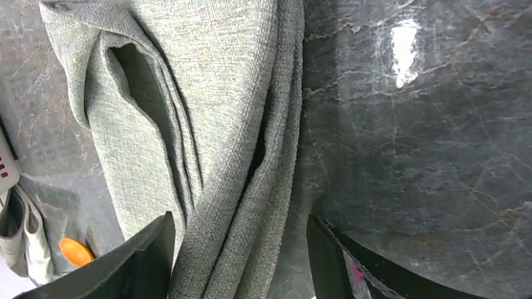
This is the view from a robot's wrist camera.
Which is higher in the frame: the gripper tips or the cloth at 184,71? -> In the frame, the cloth at 184,71 appears higher than the gripper tips.
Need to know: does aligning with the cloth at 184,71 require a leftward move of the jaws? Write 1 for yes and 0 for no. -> 1
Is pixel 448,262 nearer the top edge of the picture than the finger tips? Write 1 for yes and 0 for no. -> 0.
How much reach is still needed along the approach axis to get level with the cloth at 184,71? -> Looks like 0.051 m.
